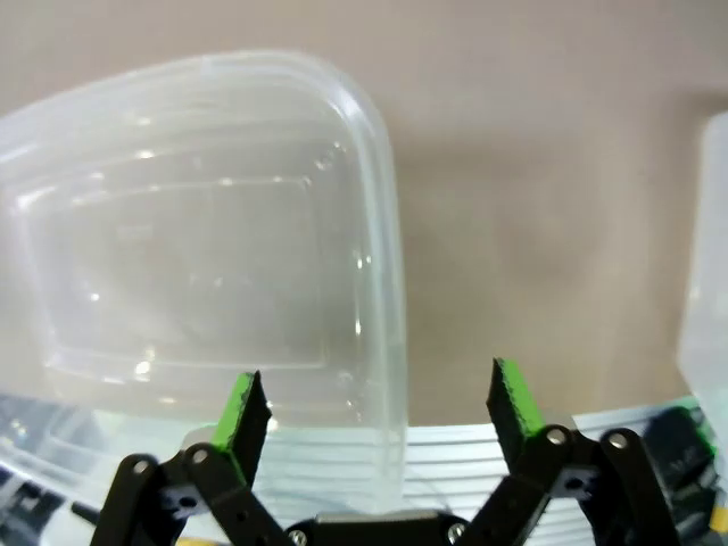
range to the surface at column 403, row 60	18.0 centimetres
camera-to-surface at column 221, row 349 distance	24.6 centimetres
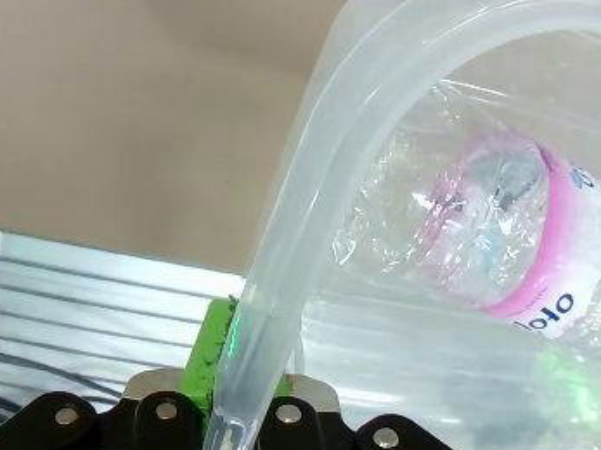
range to the surface at column 219, row 90	34.1 centimetres
camera-to-surface at column 482, row 336 distance	24.6 centimetres
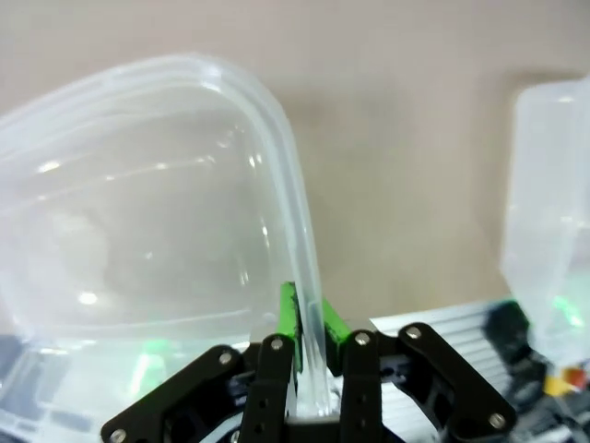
range to the surface at column 570, row 364	41.4 centimetres
camera-to-surface at column 266, row 265 distance	21.6 centimetres
